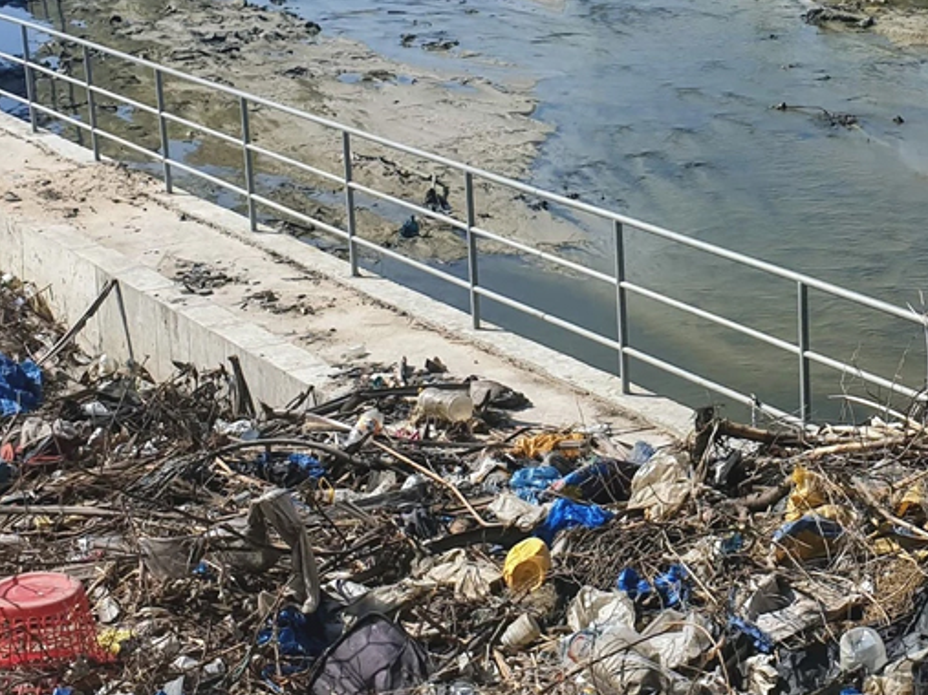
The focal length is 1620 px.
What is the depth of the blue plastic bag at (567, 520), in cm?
622.3
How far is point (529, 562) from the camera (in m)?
5.90
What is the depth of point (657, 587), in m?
5.74
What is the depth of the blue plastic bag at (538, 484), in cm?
676.6
